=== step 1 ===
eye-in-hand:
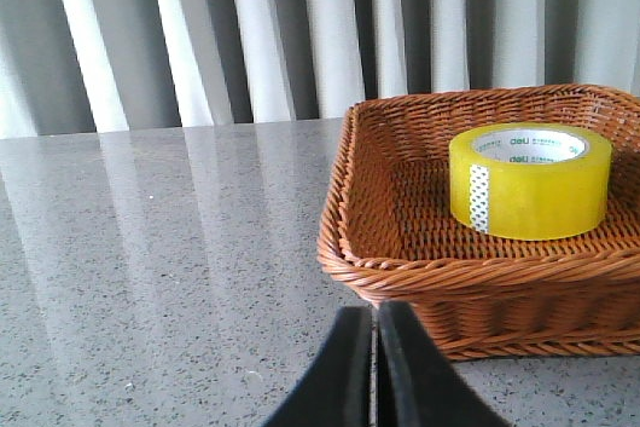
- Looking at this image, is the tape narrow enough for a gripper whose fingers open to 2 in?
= No.
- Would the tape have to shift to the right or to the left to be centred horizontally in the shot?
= left
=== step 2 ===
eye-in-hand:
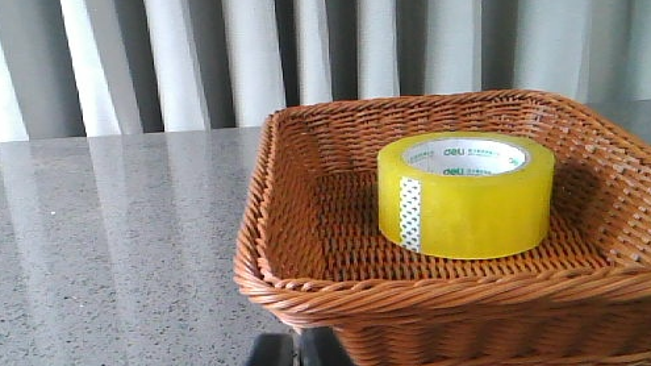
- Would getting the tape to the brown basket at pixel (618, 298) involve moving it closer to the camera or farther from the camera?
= closer
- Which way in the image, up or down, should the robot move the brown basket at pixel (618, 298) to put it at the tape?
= up
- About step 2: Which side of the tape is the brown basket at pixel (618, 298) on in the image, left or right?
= right
